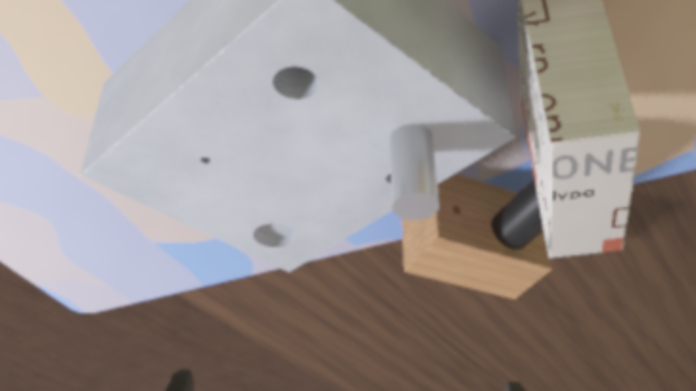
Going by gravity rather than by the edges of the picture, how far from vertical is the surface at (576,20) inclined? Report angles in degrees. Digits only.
0
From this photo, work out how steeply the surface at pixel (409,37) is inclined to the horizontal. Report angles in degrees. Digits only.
90
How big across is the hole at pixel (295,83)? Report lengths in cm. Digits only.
1.8
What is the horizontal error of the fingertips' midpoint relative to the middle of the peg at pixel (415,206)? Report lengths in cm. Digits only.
12.5
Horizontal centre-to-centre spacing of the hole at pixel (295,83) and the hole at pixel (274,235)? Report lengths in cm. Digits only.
10.7
